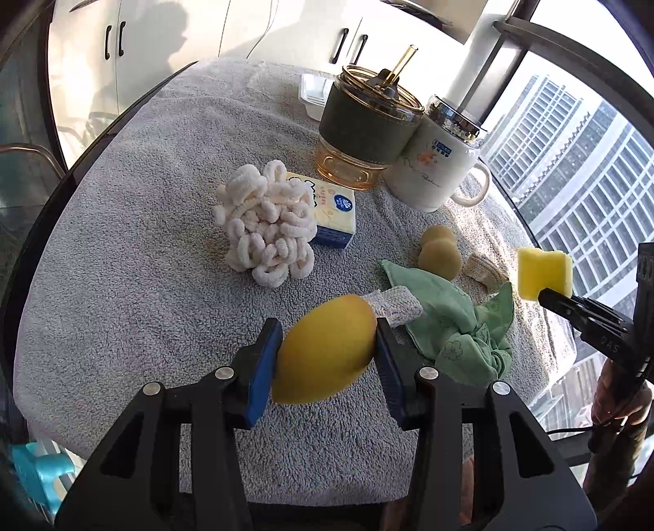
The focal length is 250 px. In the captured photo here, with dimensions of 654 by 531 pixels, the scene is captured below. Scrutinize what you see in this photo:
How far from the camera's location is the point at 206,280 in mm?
151

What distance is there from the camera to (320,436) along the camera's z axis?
0.393 ft

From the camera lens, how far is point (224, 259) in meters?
0.16

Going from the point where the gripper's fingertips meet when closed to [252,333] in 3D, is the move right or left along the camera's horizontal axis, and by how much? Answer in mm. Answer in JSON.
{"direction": "left", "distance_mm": 43}

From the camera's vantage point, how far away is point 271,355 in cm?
9.7

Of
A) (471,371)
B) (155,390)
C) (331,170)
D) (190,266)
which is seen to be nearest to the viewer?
(155,390)

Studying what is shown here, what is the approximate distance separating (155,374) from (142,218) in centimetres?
12.1

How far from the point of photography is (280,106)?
12.89 inches

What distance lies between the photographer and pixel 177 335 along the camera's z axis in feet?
0.41

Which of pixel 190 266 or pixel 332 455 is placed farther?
pixel 190 266

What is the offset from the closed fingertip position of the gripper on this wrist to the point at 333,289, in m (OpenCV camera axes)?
(0.006, -0.015, 0.048)

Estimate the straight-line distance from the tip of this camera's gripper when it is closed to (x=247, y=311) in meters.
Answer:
0.05

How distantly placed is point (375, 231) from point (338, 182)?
2.59 inches

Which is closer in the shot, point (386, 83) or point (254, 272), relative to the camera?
point (254, 272)

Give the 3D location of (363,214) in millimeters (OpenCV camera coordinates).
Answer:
(36, -45, 235)

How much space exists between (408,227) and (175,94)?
0.40 meters

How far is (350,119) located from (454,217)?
185 millimetres

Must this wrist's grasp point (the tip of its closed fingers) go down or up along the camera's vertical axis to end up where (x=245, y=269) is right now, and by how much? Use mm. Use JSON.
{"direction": "up", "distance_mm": 30}

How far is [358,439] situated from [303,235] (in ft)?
0.42

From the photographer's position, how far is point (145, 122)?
0.746ft

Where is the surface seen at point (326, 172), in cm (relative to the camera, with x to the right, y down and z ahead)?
(0.2, -9.1, 24.6)

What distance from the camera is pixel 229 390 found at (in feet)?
0.22

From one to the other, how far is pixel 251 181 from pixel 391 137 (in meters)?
0.14

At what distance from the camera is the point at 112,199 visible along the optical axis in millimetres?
159

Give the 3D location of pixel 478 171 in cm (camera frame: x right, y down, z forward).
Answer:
(33.4, -19.6, 44.7)

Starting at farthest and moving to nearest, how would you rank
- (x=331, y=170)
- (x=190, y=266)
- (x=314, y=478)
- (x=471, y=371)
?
(x=331, y=170), (x=190, y=266), (x=471, y=371), (x=314, y=478)

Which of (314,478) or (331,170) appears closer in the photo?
(314,478)
